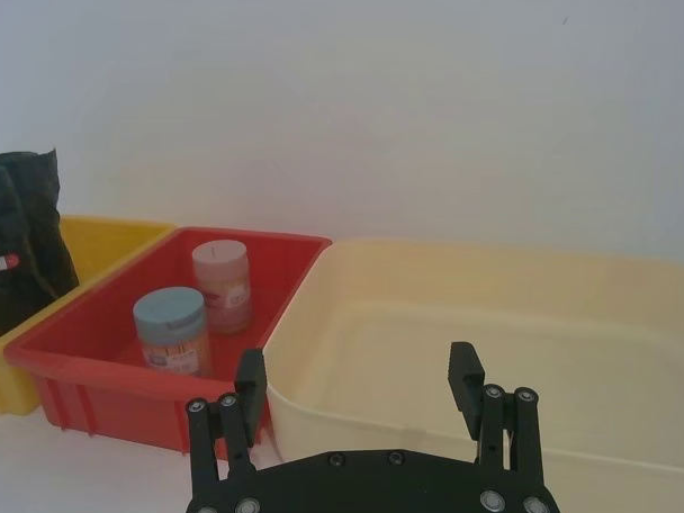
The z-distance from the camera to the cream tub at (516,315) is 46 centimeters.
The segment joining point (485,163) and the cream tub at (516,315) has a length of 16 centimeters.
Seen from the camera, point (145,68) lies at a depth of 51 centimeters.
